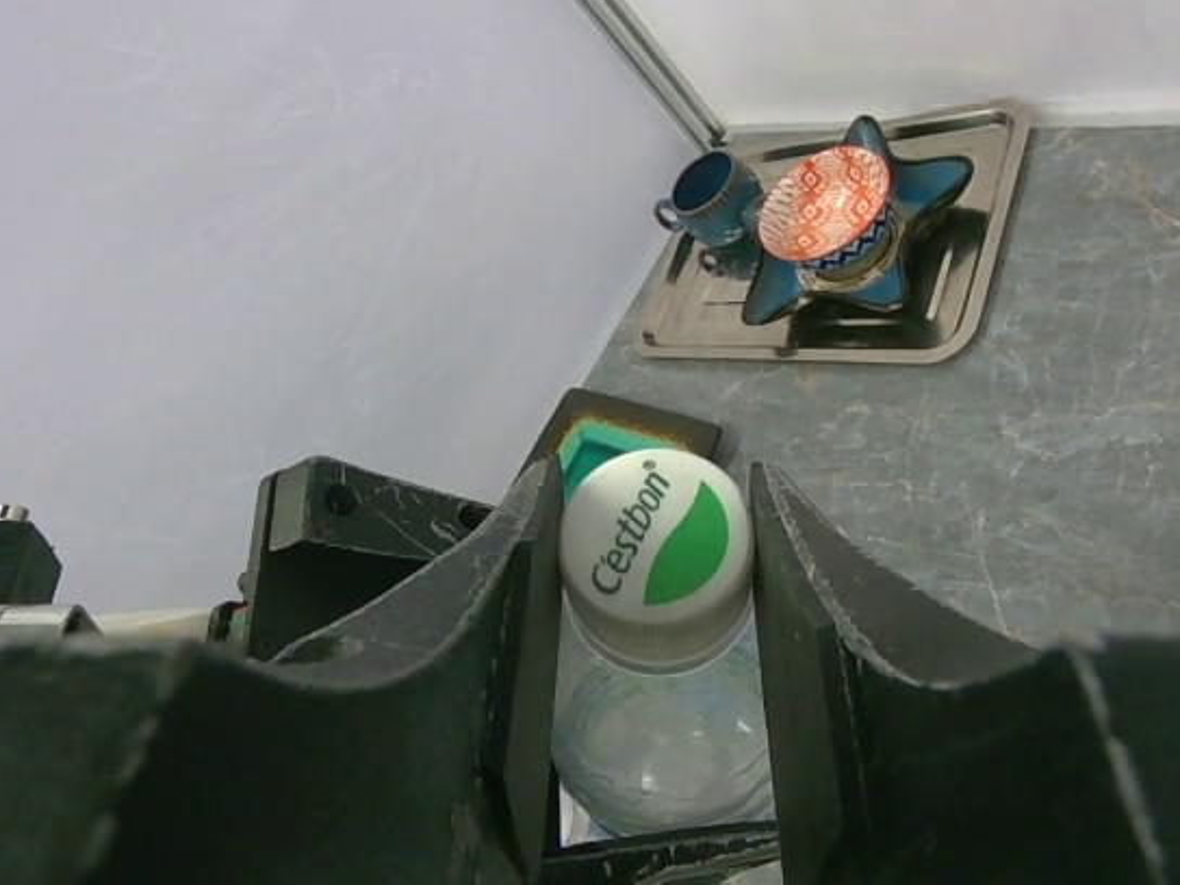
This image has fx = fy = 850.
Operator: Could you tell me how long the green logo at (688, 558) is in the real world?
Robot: Around 1.8 centimeters, longest side.
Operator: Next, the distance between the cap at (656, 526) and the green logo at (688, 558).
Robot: I get 0.7 centimeters.
